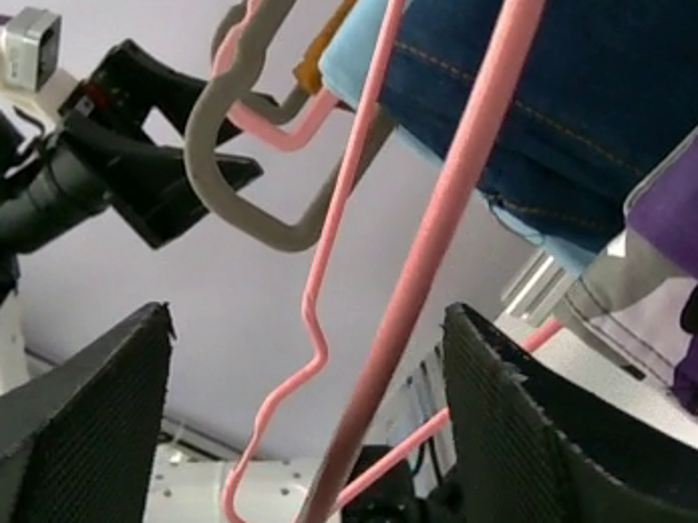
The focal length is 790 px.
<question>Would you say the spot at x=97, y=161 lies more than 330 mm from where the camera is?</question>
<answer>yes</answer>
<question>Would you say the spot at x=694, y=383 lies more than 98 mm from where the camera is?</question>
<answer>yes</answer>
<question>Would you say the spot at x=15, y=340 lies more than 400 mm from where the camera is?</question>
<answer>yes</answer>
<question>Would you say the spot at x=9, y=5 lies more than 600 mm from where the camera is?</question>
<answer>yes</answer>
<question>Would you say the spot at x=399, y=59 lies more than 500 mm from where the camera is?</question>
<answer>no</answer>
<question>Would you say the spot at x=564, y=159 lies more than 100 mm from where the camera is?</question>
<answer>yes</answer>
